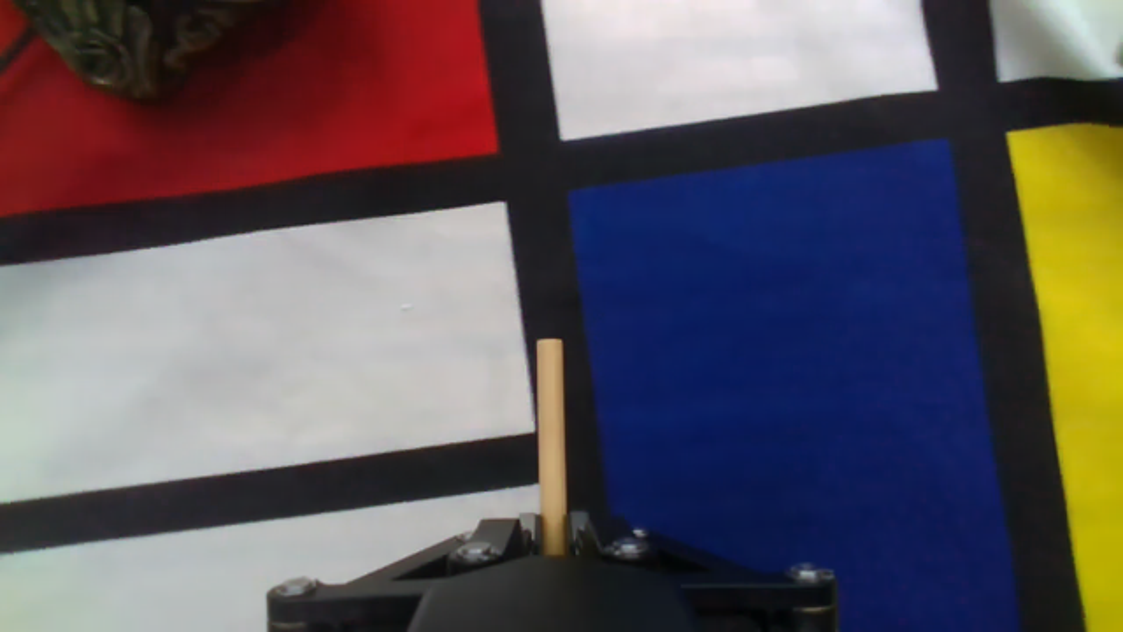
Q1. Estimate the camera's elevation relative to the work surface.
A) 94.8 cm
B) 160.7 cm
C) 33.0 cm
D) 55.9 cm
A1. C)

